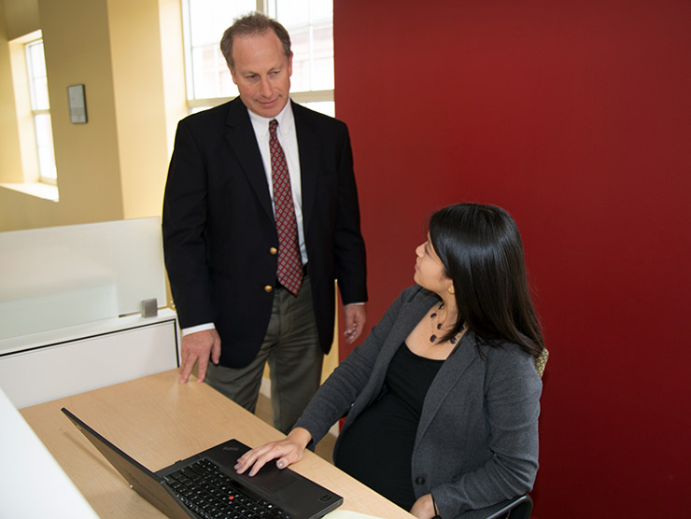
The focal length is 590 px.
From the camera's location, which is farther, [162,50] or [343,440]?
[162,50]

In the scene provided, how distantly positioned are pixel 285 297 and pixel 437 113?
913 mm

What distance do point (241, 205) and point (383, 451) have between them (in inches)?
33.2

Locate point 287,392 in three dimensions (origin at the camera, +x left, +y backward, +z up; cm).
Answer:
(21, -212, -48)

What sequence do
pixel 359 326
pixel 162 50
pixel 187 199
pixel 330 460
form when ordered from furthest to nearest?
pixel 162 50, pixel 330 460, pixel 359 326, pixel 187 199

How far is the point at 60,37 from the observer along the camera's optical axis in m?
4.58

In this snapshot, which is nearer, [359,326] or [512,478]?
[512,478]

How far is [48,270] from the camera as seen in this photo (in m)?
1.74

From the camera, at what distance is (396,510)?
3.73 feet

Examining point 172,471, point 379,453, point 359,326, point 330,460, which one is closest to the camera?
point 172,471

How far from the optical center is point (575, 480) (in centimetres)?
202

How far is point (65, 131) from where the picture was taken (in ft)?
16.0

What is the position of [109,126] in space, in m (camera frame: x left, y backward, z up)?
(1.68, -4.21, 0.95)

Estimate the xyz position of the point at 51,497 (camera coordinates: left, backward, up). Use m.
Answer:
(0.23, -0.47, -0.19)

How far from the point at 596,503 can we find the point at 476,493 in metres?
0.90

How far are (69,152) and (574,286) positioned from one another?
14.2 ft

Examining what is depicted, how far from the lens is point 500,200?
6.77 ft

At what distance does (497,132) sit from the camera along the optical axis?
2.03 m

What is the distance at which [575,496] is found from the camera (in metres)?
2.03

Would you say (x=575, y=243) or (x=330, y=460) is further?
(x=330, y=460)

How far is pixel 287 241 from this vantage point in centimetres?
188

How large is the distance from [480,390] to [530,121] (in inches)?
39.1

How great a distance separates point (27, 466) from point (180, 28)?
13.9 ft
